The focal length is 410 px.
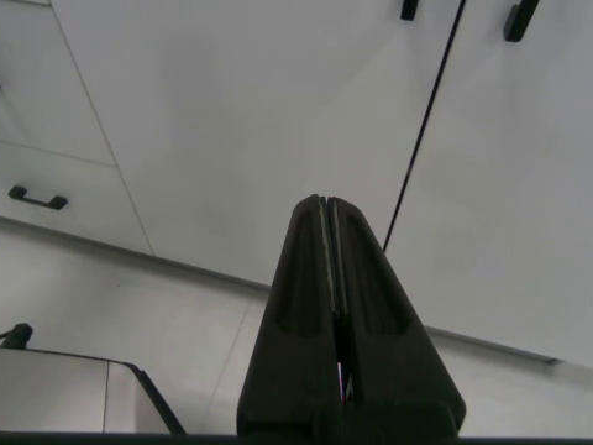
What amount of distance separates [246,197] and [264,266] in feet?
0.536

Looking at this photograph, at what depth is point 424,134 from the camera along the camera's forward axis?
1.380 ft

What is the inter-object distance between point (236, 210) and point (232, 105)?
0.583 feet

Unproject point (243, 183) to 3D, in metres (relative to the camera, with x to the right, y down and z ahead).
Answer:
(-0.070, -0.051, 0.538)

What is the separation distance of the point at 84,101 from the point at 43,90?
5.6cm

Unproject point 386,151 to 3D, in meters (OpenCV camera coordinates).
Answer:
(0.099, -0.078, 0.449)

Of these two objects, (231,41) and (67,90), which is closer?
(231,41)

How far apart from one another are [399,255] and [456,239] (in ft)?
0.277

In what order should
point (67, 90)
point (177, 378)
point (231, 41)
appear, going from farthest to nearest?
point (177, 378), point (67, 90), point (231, 41)

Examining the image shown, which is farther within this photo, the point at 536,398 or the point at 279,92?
the point at 536,398

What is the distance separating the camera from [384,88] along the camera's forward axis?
39.2cm

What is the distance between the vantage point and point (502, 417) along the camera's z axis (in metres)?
0.693

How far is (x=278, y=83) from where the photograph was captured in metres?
0.414

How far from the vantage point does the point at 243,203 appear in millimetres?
569

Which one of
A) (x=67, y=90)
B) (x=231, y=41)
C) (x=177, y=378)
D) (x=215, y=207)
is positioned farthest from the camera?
(x=177, y=378)

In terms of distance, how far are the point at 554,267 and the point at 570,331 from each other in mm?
177

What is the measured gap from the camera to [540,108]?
37.1cm

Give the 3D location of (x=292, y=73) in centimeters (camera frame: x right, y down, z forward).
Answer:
(-0.4, -14.8, 40.2)

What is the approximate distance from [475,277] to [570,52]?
33.3cm

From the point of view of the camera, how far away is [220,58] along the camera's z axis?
1.334ft

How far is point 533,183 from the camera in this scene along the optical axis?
0.435m

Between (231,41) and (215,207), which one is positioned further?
(215,207)

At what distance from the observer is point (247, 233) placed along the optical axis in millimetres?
621
